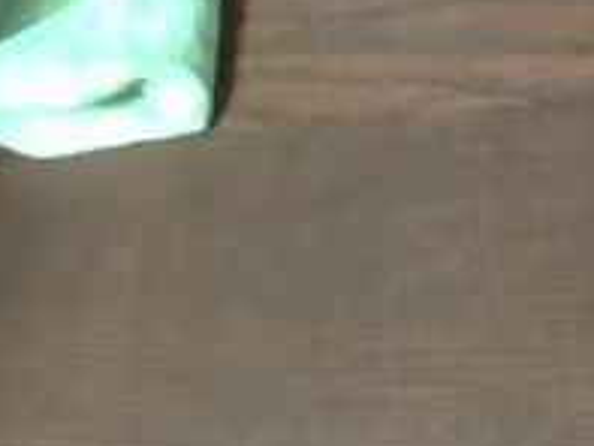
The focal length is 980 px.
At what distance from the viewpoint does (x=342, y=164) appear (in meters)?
0.377

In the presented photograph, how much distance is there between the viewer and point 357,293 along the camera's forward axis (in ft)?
1.139

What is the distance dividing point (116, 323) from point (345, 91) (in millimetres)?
126

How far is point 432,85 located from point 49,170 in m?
0.169

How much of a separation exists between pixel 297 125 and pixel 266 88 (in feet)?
0.084

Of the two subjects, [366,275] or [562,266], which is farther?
[366,275]

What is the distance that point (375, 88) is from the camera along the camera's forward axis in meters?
0.388

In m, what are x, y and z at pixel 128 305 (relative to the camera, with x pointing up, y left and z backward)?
(-0.032, 0.063, -0.385)

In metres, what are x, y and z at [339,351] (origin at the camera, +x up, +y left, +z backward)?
(-0.044, -0.015, -0.339)

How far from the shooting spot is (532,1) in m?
0.378

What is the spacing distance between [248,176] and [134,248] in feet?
0.174

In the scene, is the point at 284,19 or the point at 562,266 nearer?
the point at 562,266

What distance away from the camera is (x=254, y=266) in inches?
14.58

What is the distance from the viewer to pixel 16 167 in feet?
1.463

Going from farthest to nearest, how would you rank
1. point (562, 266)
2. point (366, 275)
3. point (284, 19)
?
point (284, 19) > point (366, 275) > point (562, 266)

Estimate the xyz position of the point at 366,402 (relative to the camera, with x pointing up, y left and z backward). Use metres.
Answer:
(-0.060, -0.024, -0.326)

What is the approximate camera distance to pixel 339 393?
0.332 metres

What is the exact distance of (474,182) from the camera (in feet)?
1.146

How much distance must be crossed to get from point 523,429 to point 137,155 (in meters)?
0.204

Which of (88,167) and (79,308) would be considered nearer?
(79,308)

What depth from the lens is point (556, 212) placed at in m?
0.330

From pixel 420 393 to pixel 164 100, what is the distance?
0.536 ft

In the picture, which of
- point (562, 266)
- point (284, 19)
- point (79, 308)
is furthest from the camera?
point (284, 19)
